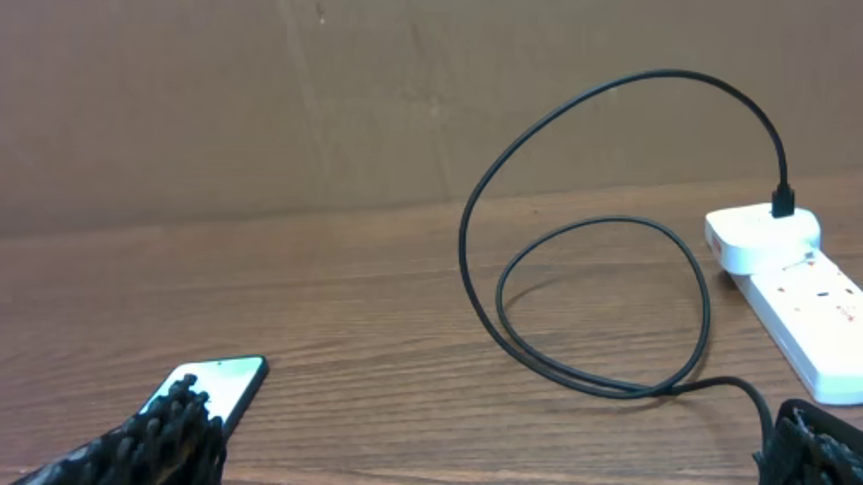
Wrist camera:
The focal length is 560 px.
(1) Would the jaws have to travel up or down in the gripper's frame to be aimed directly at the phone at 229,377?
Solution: down
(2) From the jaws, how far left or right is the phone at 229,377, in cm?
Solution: 19.8 centimeters left
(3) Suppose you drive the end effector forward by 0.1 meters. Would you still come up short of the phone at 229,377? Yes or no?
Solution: yes
